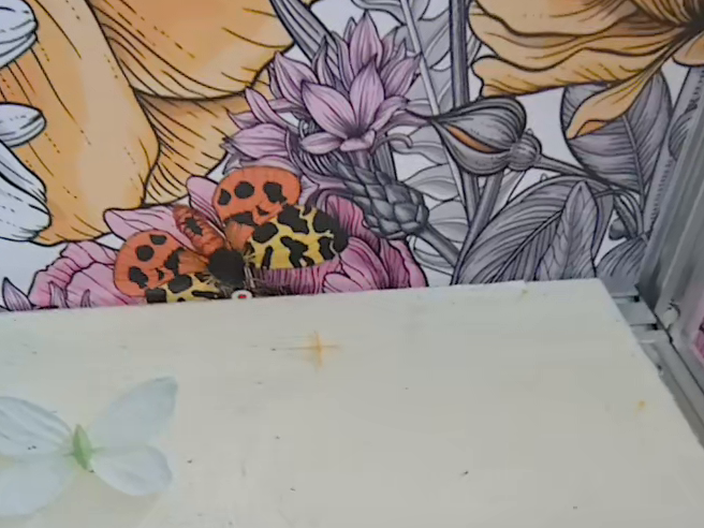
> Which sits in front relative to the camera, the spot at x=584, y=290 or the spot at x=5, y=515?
the spot at x=5, y=515
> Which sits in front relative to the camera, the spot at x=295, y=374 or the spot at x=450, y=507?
the spot at x=450, y=507
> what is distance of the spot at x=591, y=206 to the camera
approximately 19.6 inches
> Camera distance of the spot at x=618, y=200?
approximately 19.6 inches
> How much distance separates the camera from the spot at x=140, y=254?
approximately 18.5 inches
